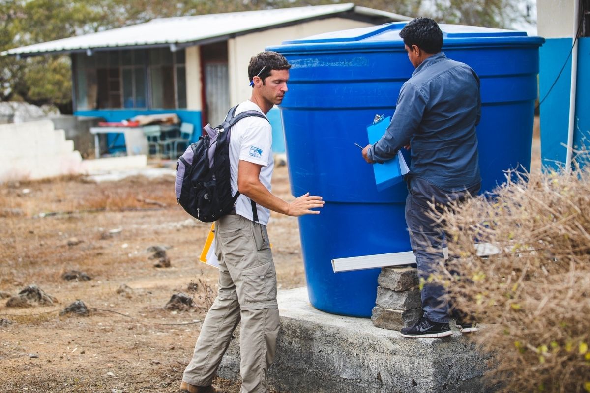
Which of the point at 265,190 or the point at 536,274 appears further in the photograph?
the point at 265,190

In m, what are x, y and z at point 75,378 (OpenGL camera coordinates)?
(-1.28, -1.06, -4.21)

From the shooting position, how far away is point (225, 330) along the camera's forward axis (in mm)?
3895

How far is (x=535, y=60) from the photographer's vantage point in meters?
3.88

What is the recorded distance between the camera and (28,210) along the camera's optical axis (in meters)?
10.5

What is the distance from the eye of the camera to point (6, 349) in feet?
15.3

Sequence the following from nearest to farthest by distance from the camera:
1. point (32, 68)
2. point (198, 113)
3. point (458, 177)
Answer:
point (458, 177)
point (198, 113)
point (32, 68)

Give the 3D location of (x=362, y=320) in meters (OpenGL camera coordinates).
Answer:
(0.36, -0.67, -3.93)

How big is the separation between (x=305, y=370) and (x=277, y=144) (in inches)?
543

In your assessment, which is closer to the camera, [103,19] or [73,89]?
[73,89]

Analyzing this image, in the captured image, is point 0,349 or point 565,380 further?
point 0,349

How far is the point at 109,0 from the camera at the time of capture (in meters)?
25.9

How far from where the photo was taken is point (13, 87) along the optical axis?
2231 cm

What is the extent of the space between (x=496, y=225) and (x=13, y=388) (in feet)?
9.14

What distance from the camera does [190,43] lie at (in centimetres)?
1641

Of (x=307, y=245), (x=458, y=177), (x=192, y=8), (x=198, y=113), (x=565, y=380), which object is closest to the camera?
(x=565, y=380)

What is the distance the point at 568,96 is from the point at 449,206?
2.21 metres

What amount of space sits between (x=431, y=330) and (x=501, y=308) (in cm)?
107

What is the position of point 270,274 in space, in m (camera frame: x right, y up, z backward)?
(-0.12, -0.39, -3.64)

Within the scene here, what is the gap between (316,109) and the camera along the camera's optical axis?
3.82 m

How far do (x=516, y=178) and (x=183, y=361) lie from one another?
2.32 m

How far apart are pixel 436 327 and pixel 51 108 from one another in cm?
2364

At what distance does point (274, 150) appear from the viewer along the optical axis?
17.1m
